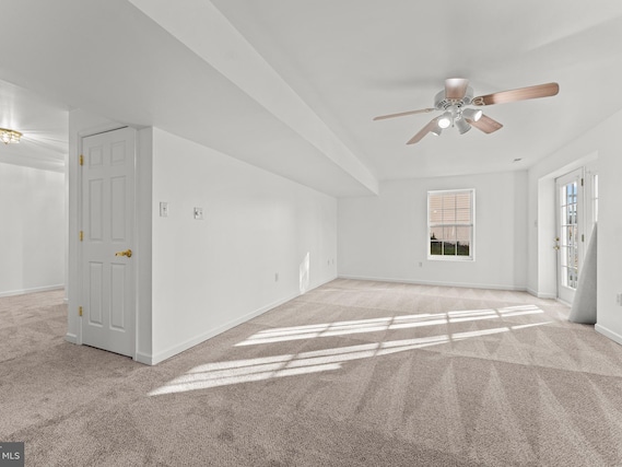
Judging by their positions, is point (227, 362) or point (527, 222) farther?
point (527, 222)

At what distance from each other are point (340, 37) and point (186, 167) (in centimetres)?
198

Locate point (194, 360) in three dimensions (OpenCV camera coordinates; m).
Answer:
(-1.11, 1.20, 2.87)

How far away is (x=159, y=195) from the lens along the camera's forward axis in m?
2.86

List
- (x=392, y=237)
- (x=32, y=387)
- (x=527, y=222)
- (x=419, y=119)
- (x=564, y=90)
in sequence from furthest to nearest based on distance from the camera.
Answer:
(x=392, y=237) > (x=527, y=222) > (x=419, y=119) > (x=564, y=90) > (x=32, y=387)

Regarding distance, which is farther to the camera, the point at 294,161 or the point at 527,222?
the point at 527,222

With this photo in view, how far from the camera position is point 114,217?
302 centimetres

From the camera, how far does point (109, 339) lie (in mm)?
3035

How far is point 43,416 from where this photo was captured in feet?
6.32

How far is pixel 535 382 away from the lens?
8.32ft

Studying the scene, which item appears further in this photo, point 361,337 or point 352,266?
point 352,266

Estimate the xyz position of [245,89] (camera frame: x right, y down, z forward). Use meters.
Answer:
(-0.47, -1.02, 2.15)

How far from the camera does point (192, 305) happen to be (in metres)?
3.27

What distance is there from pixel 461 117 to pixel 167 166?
114 inches

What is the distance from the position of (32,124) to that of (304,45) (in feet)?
12.6

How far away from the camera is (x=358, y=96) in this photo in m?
3.04

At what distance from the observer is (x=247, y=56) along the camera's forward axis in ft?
7.05

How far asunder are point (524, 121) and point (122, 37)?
421 centimetres

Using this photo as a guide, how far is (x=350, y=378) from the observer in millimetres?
2545

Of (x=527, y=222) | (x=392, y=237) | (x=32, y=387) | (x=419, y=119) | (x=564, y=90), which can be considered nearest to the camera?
(x=32, y=387)

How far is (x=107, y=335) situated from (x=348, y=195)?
5951 mm

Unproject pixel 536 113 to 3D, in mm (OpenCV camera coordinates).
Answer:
(2509, -1343, 3539)

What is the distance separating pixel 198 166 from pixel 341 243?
549 centimetres
